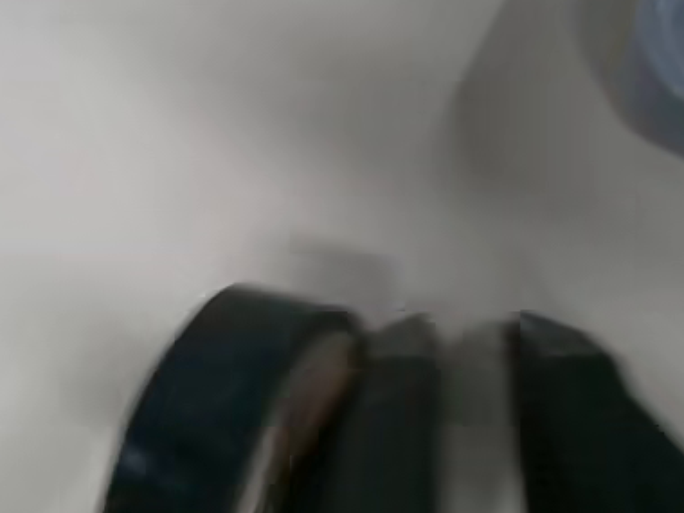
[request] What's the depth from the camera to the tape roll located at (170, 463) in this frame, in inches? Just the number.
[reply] 2.8
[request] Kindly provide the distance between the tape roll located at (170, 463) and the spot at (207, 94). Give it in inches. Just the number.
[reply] 2.4
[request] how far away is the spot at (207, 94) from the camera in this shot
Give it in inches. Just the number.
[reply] 4.4
